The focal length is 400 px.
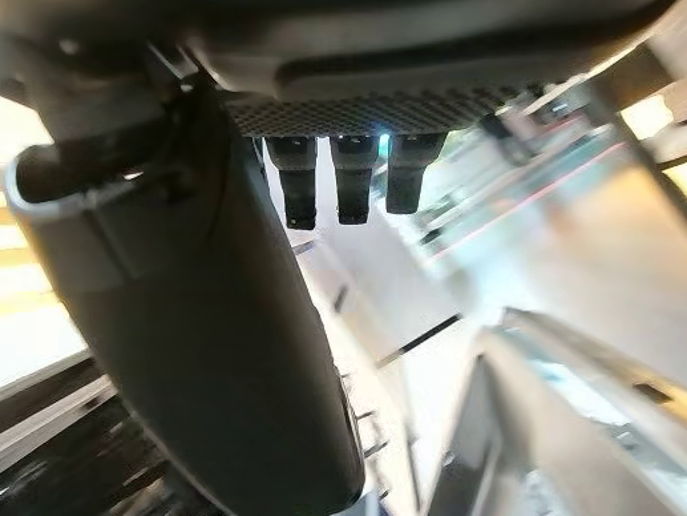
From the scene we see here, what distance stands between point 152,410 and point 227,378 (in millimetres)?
16

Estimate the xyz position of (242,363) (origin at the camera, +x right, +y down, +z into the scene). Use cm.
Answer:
(-1.8, 1.9, 6.9)

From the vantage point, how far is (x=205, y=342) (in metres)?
0.064

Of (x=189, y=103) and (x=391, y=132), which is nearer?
(x=189, y=103)

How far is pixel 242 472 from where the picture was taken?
3.31 inches

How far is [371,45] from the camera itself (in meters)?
0.048

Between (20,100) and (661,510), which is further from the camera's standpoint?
(661,510)

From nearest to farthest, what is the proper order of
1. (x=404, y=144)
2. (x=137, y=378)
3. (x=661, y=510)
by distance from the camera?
(x=137, y=378), (x=404, y=144), (x=661, y=510)

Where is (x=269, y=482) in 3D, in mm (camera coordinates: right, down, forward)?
(-17, 52, 89)

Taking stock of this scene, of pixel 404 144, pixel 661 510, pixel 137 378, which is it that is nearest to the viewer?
pixel 137 378

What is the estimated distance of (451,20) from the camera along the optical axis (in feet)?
0.154

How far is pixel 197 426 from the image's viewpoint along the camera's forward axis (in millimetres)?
73

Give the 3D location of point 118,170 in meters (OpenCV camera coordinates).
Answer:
(-0.029, -0.011, 0.050)

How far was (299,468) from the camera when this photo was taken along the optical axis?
90 mm

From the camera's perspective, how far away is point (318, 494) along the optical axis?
0.323 ft

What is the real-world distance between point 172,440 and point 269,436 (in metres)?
0.019

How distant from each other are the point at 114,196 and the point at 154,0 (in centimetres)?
2.2

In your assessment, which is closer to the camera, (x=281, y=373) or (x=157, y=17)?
(x=157, y=17)

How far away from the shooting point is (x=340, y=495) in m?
0.103

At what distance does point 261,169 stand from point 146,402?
46 mm

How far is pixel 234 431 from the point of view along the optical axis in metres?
0.076

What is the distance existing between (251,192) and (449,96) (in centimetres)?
3.2

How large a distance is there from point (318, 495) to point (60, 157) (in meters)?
0.093
